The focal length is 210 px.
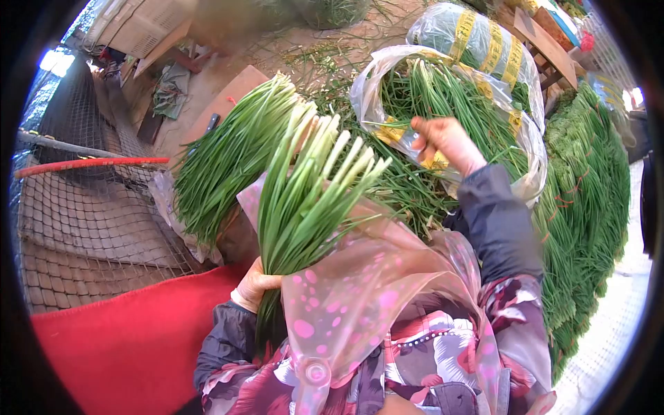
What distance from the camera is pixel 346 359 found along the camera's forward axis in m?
0.163

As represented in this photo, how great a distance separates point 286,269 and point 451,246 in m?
0.338

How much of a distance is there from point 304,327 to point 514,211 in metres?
0.315

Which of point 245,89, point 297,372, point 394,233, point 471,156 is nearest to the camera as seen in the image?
point 297,372

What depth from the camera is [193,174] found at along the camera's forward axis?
1.654ft

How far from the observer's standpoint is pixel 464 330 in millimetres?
156

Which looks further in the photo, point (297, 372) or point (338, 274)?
point (338, 274)

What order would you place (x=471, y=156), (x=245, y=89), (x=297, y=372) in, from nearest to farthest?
1. (x=297, y=372)
2. (x=471, y=156)
3. (x=245, y=89)

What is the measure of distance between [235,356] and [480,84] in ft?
2.990

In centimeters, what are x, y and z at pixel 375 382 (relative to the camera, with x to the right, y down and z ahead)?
(3.5, 15.0, 13.2)

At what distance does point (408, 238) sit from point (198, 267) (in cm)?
69.2

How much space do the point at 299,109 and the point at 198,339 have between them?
482 mm

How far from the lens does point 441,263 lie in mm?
347

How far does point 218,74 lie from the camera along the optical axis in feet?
2.953

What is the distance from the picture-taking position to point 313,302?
246 millimetres

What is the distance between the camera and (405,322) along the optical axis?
18.9 cm

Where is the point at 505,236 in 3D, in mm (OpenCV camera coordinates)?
(241, 42, 227)

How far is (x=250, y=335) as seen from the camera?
29.4 cm

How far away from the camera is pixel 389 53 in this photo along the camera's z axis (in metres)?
0.476

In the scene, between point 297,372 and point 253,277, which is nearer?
point 297,372

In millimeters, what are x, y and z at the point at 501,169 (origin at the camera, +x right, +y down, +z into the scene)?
(249, -55, 242)

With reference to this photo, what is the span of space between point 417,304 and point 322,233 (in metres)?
0.160

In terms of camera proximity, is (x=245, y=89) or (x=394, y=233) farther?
(x=245, y=89)
